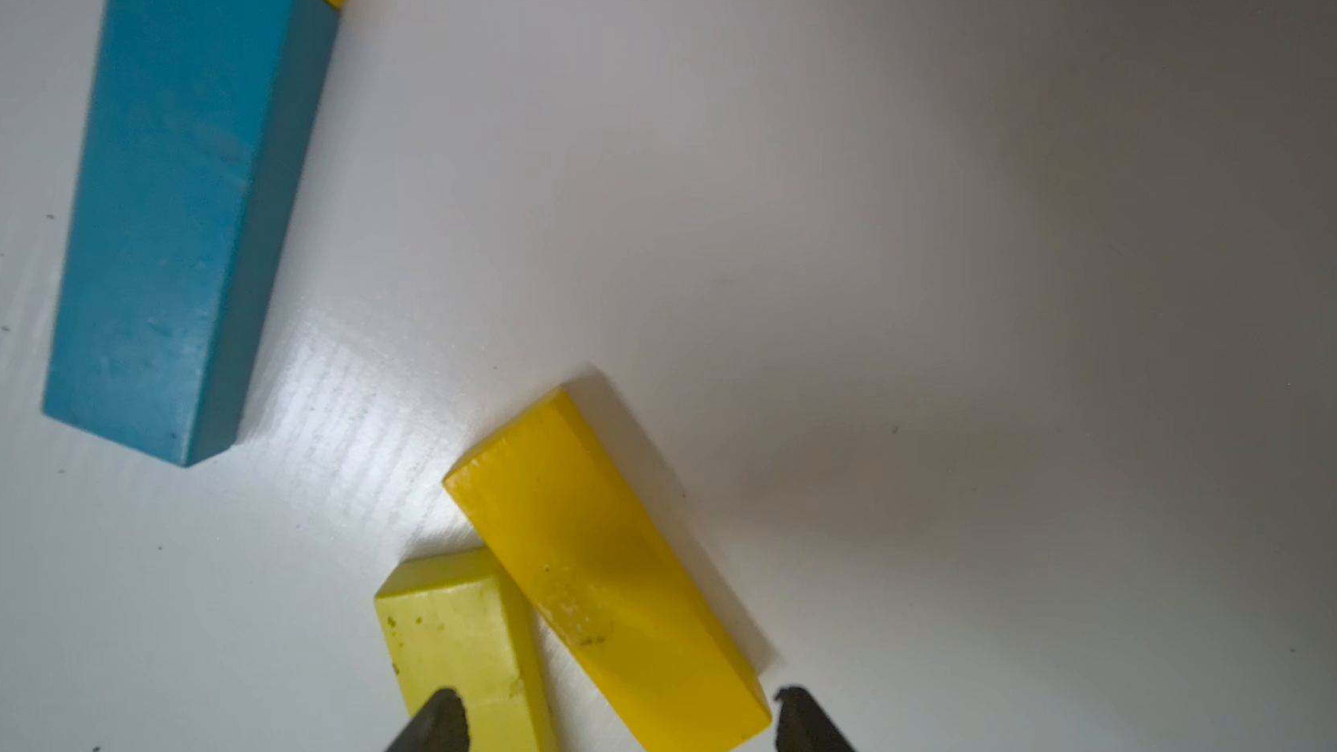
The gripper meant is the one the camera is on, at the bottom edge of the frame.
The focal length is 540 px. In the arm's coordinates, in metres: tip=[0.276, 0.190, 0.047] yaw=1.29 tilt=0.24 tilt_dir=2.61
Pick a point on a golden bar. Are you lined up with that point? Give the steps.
Golden bar: at (608, 602)
Going straight down, the gripper lands at: (607, 628)
Offset right in the image ≈ 0.000 m
Offset up in the image ≈ 0.006 m
Image right, in the arm's axes = (cos(yaw), sin(yaw)) = (cos(1.29), sin(1.29)) = (0.277, 0.961)
Image up, in the arm's axes = (-sin(yaw), cos(yaw)) = (-0.961, 0.277)
Move = offset right · image right + offset up · image up = 0.000 · (0.277, 0.961) + 0.006 · (-0.961, 0.277) = (-0.006, 0.002) m
Target = tip + move = (0.276, 0.190) + (-0.006, 0.002) = (0.270, 0.192) m
Length of the move = √((-0.006)² + 0.002²) = 0.006 m
Lined up (within 0.02 m)? 0.006 < 0.02, so yes
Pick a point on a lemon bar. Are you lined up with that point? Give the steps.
Lemon bar: at (473, 653)
Going straight down, the gripper lands at: (607, 628)
Offset right in the image ≈ -0.030 m
Offset up in the image ≈ -0.004 m
Image right, in the arm's axes = (cos(yaw), sin(yaw)) = (cos(1.29), sin(1.29)) = (0.277, 0.961)
Image up, in the arm's axes = (-sin(yaw), cos(yaw)) = (-0.961, 0.277)
Move = offset right · image right + offset up · image up = -0.030 · (0.277, 0.961) + (-0.004) · (-0.961, 0.277) = (-0.004, -0.030) m
Target = tip + move = (0.276, 0.190) + (-0.004, -0.030) = (0.272, 0.160) m
Length of the move = √((-0.004)² + (-0.030)²) = 0.030 m
Lined up (within 0.02 m)? 0.030 ≥ 0.02, so no
